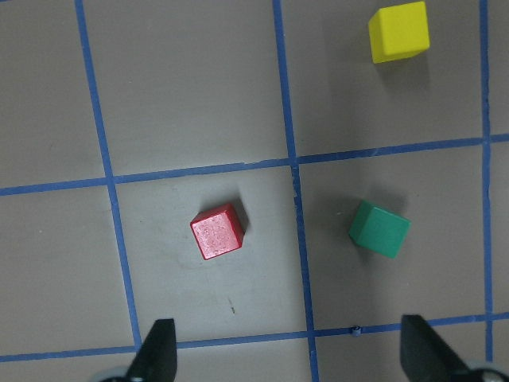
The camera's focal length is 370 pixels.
Relative to the gripper, how far over to the left or right is the red block (millimeters)?
=> left: 60 millimeters
Robot, how far forward along the gripper's pointing direction is the red block from your fingertips (millimeters)?
=> 276 millimeters
